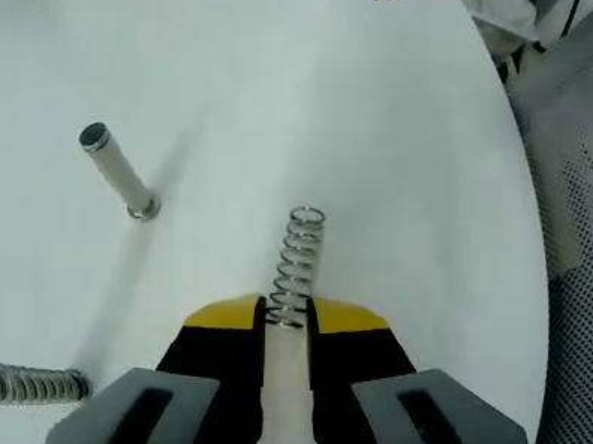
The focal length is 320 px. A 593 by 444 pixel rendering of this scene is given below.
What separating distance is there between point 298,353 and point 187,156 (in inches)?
4.40

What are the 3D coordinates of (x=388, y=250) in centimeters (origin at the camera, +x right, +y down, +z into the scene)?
(4.3, 1.4, 14.5)

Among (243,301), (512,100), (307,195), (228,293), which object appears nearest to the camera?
(243,301)

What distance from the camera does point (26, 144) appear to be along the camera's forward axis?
0.497 ft

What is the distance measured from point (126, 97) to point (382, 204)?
0.169m

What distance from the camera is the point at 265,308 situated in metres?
0.120

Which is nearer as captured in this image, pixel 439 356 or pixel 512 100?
pixel 439 356

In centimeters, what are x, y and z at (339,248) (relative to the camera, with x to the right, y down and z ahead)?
(1.9, 1.3, 14.4)

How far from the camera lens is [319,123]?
0.172 meters

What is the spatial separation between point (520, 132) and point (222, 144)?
8.38 inches

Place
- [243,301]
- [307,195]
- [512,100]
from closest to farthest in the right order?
1. [243,301]
2. [307,195]
3. [512,100]

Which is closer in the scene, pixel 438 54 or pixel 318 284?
pixel 318 284

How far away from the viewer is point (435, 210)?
0.508ft

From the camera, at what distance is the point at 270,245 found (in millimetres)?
142

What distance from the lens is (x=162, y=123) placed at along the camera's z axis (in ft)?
0.541

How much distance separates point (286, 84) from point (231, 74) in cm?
3.8

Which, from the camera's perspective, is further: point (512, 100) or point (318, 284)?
point (512, 100)

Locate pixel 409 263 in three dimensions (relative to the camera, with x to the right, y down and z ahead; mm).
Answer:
(53, 21, 143)

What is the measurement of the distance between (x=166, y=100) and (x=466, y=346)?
0.213 m

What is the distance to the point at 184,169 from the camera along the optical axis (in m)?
0.154

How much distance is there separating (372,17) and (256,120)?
157mm

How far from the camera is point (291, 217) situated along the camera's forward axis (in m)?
0.148

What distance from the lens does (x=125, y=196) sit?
12.6cm
